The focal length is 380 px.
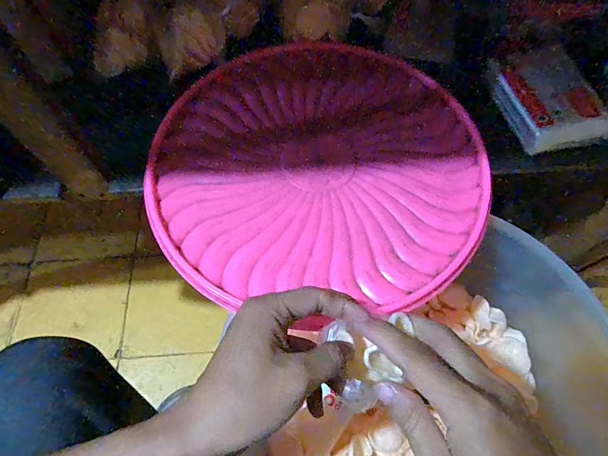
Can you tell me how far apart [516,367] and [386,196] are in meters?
0.236

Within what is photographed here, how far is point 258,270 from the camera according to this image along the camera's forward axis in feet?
1.082

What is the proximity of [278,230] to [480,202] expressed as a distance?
0.632 ft

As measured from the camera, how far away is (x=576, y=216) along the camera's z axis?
0.430 metres

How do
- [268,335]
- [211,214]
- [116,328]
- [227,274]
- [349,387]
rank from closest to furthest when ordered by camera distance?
[268,335] < [349,387] < [227,274] < [211,214] < [116,328]

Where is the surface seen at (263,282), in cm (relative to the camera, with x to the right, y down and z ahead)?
(-3.5, 4.7, 32.3)

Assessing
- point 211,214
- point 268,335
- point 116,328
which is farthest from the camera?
point 116,328

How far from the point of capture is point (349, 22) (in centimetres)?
44.2

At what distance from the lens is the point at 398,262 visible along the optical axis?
1.086 feet

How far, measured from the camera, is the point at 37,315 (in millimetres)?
724

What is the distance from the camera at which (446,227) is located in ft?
1.138

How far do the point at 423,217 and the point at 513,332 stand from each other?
200mm

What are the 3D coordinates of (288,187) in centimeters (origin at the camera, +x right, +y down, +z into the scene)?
(-1.5, -4.0, 37.3)

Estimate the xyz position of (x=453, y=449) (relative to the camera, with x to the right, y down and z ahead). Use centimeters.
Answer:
(7.7, 11.3, 19.1)

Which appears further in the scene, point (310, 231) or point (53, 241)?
point (53, 241)

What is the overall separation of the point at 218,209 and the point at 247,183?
41mm

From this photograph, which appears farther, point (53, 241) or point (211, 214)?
point (53, 241)

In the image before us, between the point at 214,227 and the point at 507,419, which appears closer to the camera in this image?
the point at 507,419

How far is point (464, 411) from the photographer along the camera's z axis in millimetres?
192

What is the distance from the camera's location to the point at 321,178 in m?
0.377

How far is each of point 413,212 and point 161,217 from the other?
0.777 feet

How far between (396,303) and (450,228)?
9.2cm

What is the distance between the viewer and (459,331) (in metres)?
0.447
